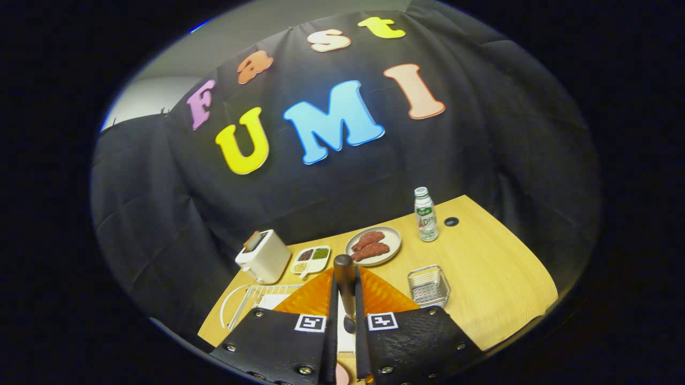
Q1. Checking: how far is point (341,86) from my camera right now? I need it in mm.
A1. Approx. 521 millimeters

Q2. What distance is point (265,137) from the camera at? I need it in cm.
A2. Approx. 63.2 centimeters

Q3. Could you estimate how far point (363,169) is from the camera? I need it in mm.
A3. Approx. 667 millimeters

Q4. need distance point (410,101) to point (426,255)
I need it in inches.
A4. Approx. 23.9 inches

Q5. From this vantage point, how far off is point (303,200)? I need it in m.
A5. Approx. 0.745 meters

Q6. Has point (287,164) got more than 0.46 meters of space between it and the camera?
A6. Yes

